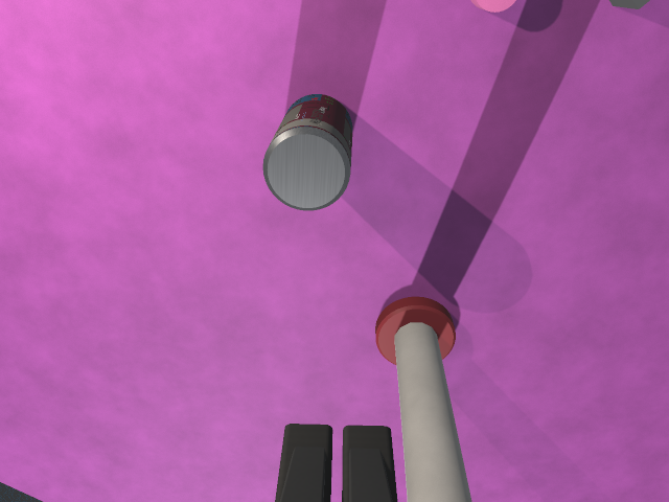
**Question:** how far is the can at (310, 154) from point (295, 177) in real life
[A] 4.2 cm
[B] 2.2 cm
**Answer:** B

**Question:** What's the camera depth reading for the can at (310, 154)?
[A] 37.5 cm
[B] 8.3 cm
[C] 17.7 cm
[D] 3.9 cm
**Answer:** A

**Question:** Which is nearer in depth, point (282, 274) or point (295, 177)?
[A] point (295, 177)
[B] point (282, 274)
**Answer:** A

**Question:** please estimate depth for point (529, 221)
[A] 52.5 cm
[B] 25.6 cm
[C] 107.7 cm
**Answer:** A

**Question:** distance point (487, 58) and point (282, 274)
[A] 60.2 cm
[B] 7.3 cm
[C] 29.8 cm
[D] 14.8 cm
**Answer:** C

